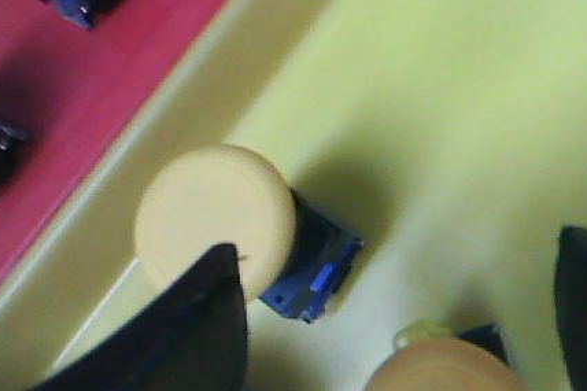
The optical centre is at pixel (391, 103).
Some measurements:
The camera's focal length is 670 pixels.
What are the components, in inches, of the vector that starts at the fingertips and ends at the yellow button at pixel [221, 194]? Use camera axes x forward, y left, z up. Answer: 1.6, 1.7, 0.4
